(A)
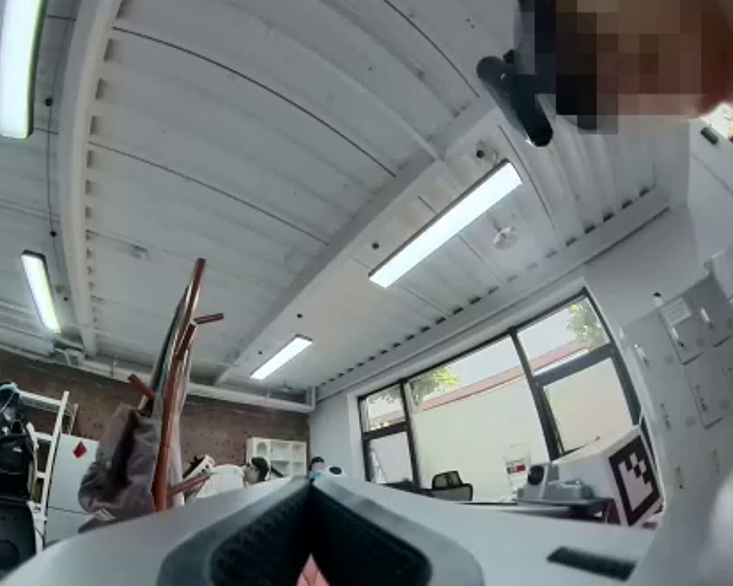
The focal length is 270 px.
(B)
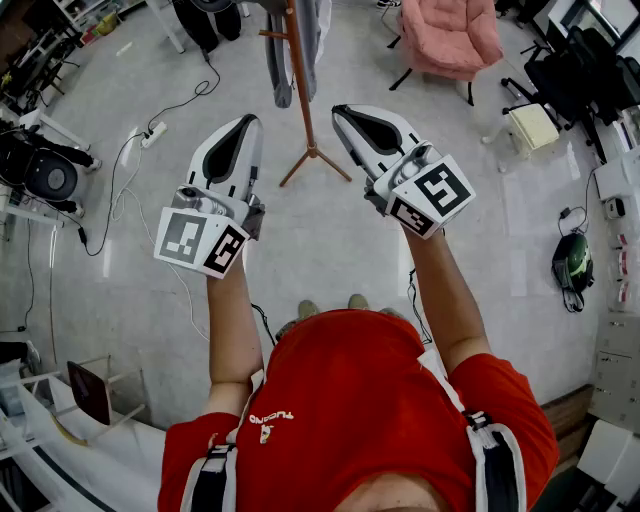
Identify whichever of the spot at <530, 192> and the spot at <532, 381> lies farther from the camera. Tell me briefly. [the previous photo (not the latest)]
I'd go with the spot at <532, 381>.

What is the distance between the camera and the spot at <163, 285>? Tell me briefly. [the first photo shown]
I'd say 7.0 ft.

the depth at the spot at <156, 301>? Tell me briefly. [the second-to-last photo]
Depth: 7.4 ft.

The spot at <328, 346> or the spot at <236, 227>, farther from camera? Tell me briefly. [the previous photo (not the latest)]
The spot at <328, 346>, I'd say.

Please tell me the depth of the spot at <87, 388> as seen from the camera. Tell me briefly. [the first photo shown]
It's about 7.5 ft away.

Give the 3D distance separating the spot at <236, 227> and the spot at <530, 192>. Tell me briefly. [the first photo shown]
About 7.7 ft apart.

